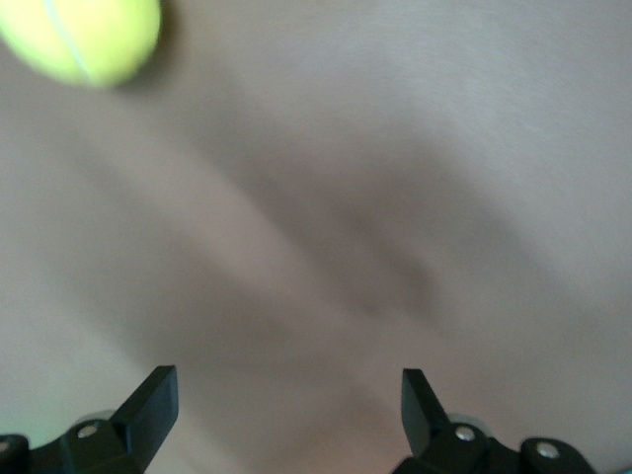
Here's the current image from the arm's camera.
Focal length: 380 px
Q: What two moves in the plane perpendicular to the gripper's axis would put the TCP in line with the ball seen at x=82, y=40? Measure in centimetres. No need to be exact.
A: Left: 9 cm; up: 14 cm
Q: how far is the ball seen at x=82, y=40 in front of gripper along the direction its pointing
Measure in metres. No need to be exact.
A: Roughly 0.02 m
